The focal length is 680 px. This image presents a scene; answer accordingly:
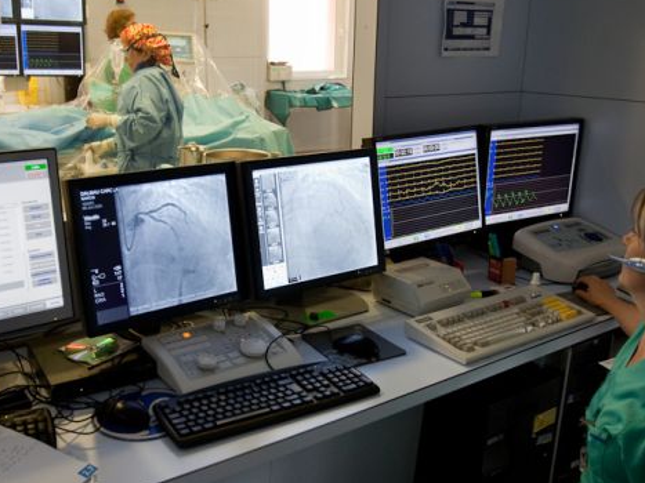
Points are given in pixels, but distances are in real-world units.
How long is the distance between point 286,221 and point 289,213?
2cm

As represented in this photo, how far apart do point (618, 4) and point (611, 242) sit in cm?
81

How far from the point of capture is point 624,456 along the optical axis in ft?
3.98

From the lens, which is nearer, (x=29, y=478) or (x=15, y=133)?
(x=29, y=478)

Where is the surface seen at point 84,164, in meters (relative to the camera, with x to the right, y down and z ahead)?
(-1.21, -0.39, 3.40)

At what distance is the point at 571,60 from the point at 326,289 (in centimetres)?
132

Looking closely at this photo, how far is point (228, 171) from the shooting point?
162cm

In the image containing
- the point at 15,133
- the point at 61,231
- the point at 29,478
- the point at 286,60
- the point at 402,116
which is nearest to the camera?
the point at 29,478

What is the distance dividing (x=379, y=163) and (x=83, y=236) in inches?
36.3

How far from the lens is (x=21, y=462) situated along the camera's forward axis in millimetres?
1148

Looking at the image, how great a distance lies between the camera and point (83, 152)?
349 centimetres

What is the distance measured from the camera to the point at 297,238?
175cm

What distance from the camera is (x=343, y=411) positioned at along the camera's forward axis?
4.60 feet

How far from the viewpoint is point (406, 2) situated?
2.29m

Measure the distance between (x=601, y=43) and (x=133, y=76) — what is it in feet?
7.00

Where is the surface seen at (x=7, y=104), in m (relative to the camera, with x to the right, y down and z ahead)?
(-2.03, -0.89, 4.26)

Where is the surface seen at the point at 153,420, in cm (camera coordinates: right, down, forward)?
(-33, 35, 132)

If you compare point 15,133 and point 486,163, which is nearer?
point 486,163

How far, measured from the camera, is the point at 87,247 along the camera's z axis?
1.42 meters

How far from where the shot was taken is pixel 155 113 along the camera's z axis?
3.25 meters

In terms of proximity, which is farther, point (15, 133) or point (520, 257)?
point (15, 133)

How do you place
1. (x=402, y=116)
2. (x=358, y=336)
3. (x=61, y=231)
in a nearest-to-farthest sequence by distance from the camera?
(x=61, y=231) → (x=358, y=336) → (x=402, y=116)

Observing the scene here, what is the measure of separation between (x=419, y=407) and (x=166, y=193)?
1016 mm
